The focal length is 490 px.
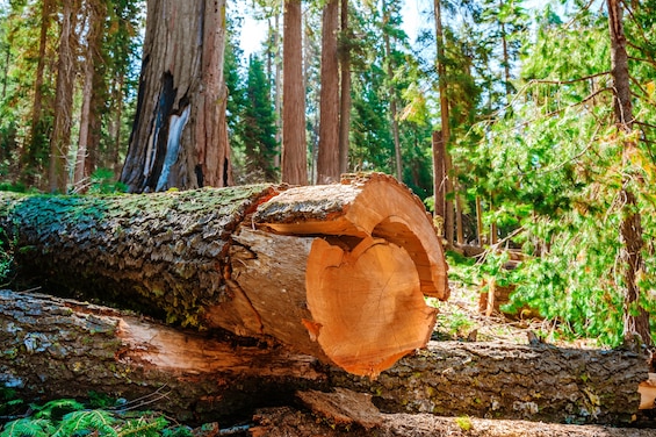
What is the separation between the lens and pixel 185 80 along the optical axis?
5758mm

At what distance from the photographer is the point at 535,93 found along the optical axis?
5.33 meters

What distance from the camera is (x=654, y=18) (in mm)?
5136

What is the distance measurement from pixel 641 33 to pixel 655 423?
12.9 ft

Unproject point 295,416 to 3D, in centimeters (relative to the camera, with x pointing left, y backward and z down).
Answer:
(18, -263, 107)

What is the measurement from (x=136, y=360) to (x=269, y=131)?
24336mm

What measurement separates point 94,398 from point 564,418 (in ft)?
9.82

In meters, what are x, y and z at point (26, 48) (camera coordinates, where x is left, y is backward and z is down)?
(9.22, -14.95, -5.19)

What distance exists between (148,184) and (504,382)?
13.7 feet

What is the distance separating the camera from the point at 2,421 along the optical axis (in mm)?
2337

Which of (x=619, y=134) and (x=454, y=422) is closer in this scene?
(x=454, y=422)

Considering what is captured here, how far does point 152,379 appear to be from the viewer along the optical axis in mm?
2695

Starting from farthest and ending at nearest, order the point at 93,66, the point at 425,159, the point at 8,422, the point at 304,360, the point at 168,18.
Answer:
the point at 425,159 > the point at 93,66 > the point at 168,18 > the point at 304,360 > the point at 8,422

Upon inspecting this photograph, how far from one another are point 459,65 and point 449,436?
1332 centimetres

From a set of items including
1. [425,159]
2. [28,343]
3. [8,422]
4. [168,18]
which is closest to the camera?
[8,422]

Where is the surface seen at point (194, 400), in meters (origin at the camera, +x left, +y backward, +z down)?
(0.76, -2.77, 1.04)

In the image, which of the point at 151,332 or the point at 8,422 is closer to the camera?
the point at 8,422

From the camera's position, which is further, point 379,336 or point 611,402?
point 611,402

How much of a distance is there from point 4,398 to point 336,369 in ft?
5.94

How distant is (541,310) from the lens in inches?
198

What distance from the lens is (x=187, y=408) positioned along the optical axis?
274 cm

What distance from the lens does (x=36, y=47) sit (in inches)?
586

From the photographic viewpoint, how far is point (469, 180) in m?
6.03
